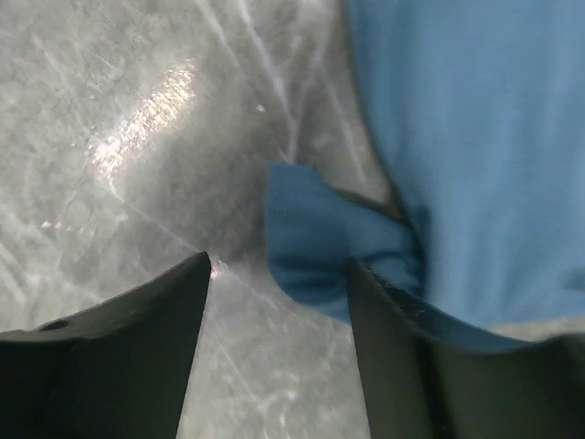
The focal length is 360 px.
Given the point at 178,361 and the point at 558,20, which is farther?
the point at 558,20

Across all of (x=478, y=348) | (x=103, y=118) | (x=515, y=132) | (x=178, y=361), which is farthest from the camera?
(x=515, y=132)

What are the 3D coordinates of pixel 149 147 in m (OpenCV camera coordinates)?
(-0.057, -0.030, 0.144)

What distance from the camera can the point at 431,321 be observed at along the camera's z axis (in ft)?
0.27

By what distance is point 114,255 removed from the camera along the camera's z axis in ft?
0.52

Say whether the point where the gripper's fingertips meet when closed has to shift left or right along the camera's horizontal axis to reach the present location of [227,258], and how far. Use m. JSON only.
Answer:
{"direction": "left", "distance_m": 0.024}

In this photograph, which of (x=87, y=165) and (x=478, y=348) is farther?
(x=87, y=165)

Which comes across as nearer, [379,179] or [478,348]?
[478,348]

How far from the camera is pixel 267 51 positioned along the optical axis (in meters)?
0.14

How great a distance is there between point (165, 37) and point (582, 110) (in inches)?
7.17

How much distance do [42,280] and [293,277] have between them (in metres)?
0.11

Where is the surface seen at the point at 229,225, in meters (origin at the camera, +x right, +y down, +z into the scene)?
(-0.027, 0.002, 0.160)

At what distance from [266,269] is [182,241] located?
0.04 metres

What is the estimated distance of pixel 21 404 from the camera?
0.05 metres

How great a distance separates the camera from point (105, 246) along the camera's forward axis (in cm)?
15.5

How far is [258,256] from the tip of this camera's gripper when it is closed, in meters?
0.02

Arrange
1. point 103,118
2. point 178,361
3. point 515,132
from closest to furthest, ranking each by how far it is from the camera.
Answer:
point 178,361
point 103,118
point 515,132

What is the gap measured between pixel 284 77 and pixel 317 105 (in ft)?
0.06

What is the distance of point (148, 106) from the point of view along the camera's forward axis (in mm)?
139

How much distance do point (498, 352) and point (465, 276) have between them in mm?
134

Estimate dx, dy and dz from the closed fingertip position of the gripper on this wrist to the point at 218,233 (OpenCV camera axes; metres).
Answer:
(-0.027, -0.012, 0.012)

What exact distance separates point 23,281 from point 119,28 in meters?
0.11

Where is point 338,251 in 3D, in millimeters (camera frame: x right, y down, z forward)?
(21, 13, 158)

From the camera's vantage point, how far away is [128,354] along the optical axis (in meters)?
0.08

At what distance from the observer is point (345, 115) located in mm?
149

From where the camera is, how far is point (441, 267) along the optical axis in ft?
0.52

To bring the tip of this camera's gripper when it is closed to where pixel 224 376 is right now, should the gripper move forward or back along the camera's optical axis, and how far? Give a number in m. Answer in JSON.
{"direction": "forward", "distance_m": 0.039}
